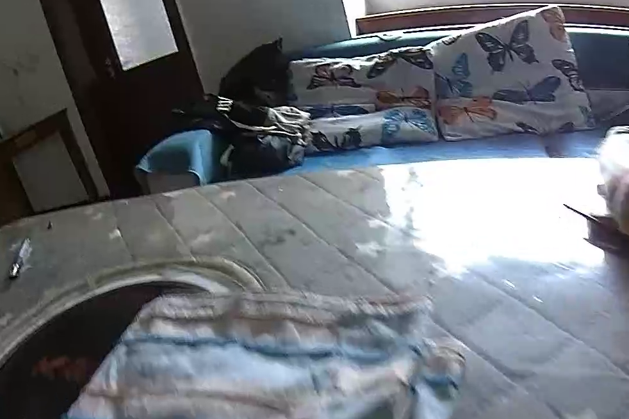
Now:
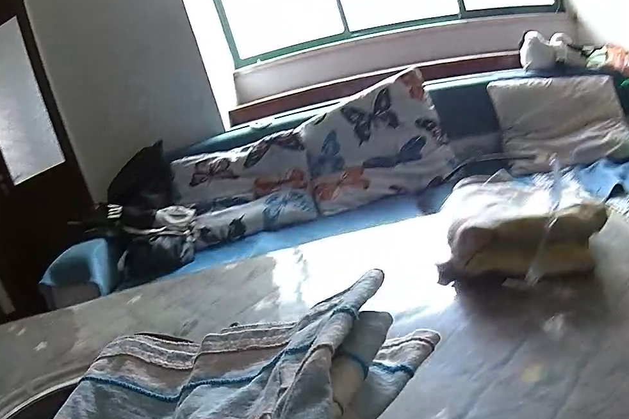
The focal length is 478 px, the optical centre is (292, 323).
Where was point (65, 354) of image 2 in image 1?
[137, 246]
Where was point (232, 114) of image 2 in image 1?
[359, 22]
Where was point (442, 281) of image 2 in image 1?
[591, 238]
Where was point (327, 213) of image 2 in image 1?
[449, 138]
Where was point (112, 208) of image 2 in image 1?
[221, 101]
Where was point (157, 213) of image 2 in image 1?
[269, 111]
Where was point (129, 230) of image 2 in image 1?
[237, 125]
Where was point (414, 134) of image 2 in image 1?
[549, 73]
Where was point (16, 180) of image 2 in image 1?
[125, 65]
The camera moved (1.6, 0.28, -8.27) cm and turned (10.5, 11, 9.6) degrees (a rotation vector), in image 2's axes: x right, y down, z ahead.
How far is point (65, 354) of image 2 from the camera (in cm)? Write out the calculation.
Same point in image 1: (137, 246)
Lens distortion: too large to triangulate
Estimated depth ≈ 54.8 cm
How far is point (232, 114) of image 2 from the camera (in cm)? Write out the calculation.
Same point in image 1: (359, 22)
Lens distortion: too large to triangulate
Estimated depth ≈ 225.1 cm
